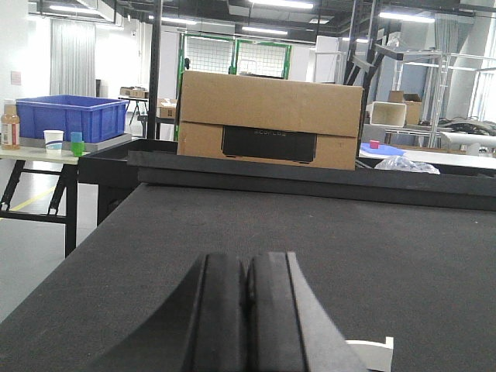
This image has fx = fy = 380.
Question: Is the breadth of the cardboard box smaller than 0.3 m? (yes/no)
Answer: Yes.

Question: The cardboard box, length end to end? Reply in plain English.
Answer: It measures roughly 0.45 m.

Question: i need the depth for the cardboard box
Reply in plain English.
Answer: Estimated at 0.95 m.

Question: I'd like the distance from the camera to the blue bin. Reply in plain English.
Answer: I'd estimate 1.44 m.

